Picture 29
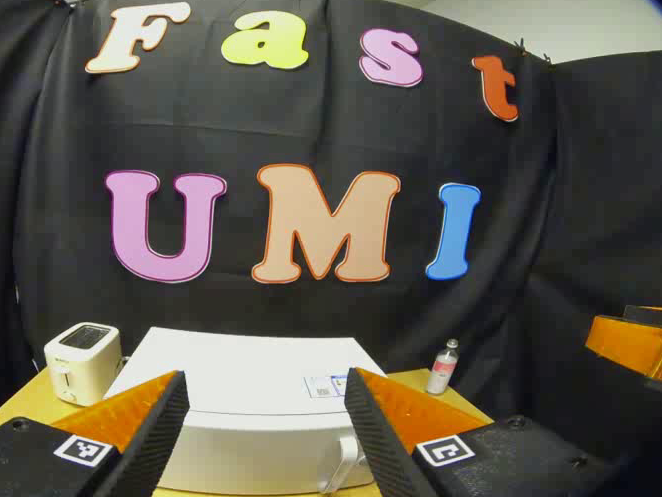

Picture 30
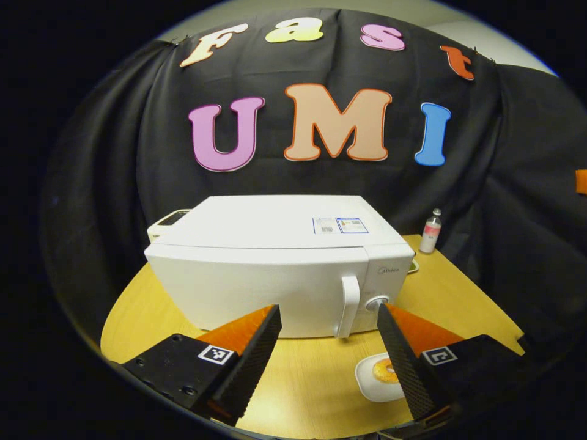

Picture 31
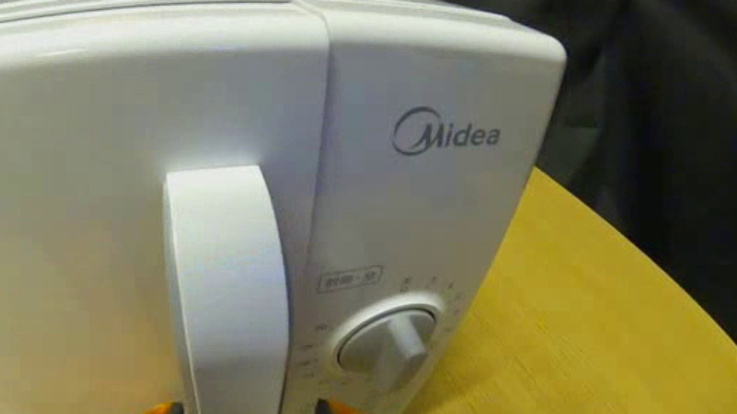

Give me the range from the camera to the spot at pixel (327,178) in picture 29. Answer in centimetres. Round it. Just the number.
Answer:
71
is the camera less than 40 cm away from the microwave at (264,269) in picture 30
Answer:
yes
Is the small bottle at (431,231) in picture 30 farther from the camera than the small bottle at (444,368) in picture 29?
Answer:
no
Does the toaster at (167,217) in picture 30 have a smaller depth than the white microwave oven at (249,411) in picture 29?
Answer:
no
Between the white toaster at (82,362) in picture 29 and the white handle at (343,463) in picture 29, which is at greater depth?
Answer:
white toaster
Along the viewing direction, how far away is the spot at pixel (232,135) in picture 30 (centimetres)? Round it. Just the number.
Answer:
60
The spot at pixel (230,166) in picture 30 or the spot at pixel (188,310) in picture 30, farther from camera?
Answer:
spot at pixel (230,166) in picture 30
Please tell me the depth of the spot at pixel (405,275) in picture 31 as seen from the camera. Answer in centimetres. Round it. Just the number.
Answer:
13
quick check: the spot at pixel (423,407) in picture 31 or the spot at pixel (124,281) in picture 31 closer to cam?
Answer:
spot at pixel (124,281) in picture 31
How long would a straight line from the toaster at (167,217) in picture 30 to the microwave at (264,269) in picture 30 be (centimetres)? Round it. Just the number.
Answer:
52
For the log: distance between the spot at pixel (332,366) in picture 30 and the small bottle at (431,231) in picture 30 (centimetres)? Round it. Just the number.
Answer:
52
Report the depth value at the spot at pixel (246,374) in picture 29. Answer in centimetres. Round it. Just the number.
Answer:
40
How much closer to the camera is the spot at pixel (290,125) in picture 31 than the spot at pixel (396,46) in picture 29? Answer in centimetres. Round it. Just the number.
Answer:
65
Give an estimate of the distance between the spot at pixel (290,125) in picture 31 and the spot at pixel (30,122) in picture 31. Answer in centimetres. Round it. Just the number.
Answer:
5
